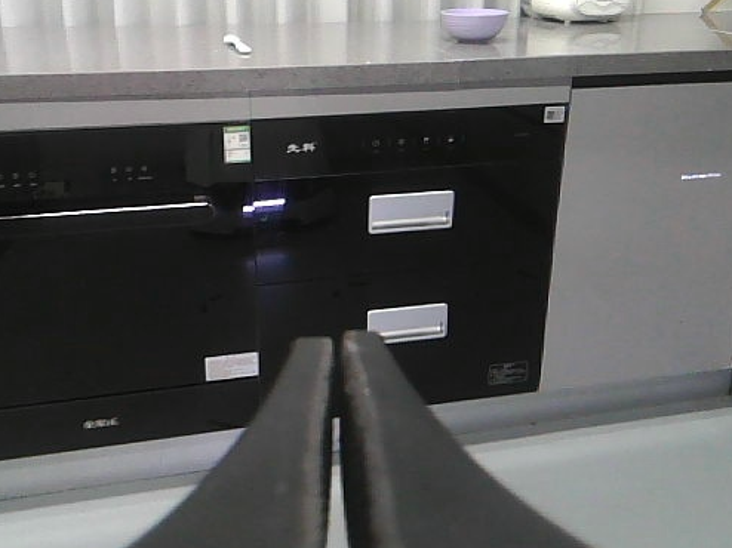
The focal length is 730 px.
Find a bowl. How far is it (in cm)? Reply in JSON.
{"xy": [468, 22], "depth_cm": 143.5}
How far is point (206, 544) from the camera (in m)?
0.064
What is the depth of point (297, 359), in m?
0.107
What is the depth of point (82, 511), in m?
1.393
